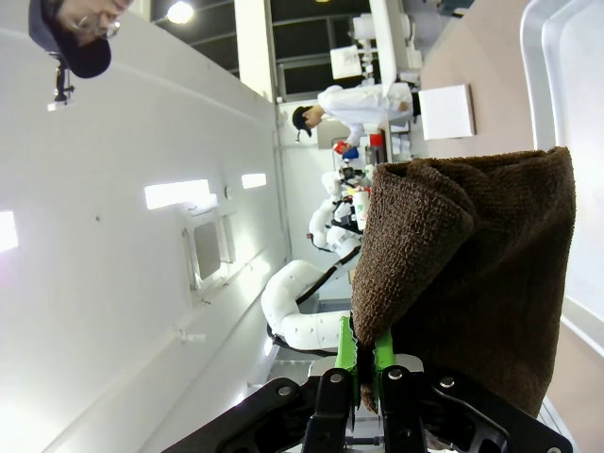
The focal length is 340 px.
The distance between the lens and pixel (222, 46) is 18.1 ft.
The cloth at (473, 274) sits 0.4 ft from the camera.
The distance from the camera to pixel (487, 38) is 1.5 ft.
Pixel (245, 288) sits 13.8 ft from the camera.
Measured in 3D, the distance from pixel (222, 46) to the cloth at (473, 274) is 21.6 ft.
